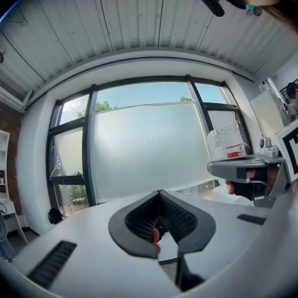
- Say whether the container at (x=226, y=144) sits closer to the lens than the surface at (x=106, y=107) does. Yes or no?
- yes
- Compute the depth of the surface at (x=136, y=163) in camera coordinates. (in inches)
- 42.2 in
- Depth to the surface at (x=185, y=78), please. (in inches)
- 48.9 in
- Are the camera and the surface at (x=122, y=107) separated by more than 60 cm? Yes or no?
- yes
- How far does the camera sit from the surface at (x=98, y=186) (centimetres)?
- 103.0 cm
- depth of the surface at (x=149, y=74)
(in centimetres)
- 121.7 cm
